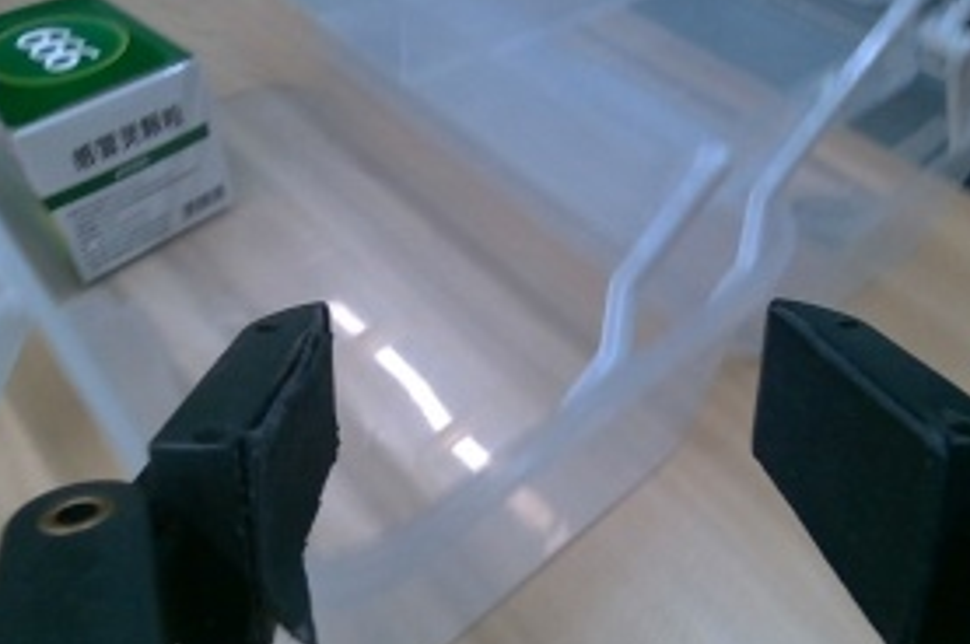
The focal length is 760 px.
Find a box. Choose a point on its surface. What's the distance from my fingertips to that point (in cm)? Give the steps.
Where the fingertips would meet: at (542, 345), depth ≈ 11.2 cm
Box: at (82, 89), depth ≈ 28.6 cm
Forward = object depth − fingertip depth = 28.6 − 11.2 = 17.4 cm
Right of the fingertips ≈ -16.0 cm
Down from the fingertips ≈ -8.6 cm
Total distance = √(forward² + right² + down²) = √(17.4² + (-16.0)² + (-8.6)²) = 25.2 cm
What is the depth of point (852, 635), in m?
0.240
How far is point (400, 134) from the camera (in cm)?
40.6
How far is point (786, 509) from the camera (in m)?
0.269
